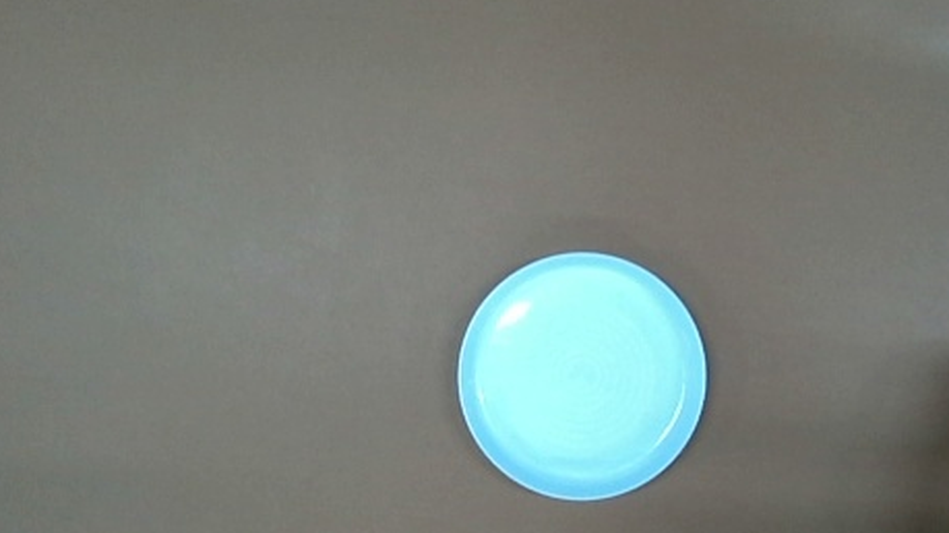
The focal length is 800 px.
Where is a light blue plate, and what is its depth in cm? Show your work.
Location: (579, 358)
Endpoints: (460, 375), (706, 375)
Apparent span = 706 - 460 = 246 px
Real span ≈ 18.5 cm
Distance = focal length · real span / apparent span = 800 · 18.5 / 246 = 60.2 cm
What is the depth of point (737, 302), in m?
0.620
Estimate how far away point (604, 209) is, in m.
0.617
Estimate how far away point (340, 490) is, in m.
0.620
